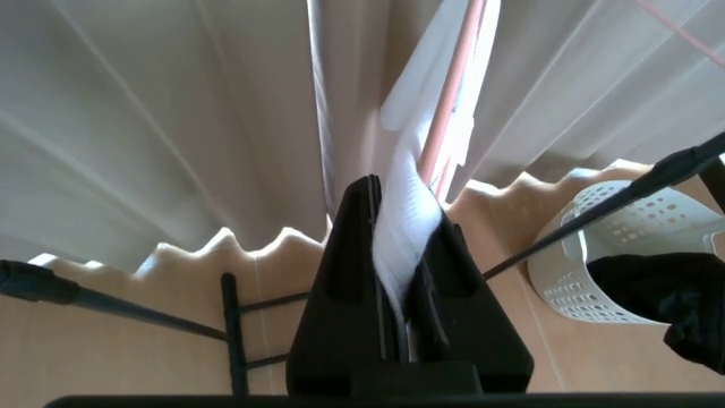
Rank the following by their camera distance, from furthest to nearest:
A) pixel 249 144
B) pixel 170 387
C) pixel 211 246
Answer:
pixel 211 246 → pixel 170 387 → pixel 249 144

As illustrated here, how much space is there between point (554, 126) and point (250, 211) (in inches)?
31.35

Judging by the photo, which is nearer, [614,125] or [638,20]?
[638,20]

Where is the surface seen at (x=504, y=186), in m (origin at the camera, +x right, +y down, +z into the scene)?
(0.507, -0.059, 1.304)

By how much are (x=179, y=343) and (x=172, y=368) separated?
7.0cm

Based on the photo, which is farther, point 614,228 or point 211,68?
point 614,228

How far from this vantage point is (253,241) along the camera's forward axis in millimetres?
1129

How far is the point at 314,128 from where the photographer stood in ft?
2.076

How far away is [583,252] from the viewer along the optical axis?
0.856 meters

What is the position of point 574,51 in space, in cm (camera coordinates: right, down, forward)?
(40.3, -28.5, 69.3)

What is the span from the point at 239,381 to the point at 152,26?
3.143 ft

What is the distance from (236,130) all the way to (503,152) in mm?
769

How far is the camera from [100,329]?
3.683ft

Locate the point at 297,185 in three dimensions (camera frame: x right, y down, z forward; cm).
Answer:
(-14.4, -4.2, 86.1)

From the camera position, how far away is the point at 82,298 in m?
0.410

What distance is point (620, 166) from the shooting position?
1.373 metres

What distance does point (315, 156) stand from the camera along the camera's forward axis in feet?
2.422

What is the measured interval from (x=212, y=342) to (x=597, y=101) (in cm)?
122.1

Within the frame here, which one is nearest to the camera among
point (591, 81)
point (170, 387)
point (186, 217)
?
point (591, 81)

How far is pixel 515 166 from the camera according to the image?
3.778 ft

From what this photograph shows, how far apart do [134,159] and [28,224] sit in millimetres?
329

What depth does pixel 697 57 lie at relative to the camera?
29.91 inches

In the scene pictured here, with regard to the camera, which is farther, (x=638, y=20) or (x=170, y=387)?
(x=170, y=387)
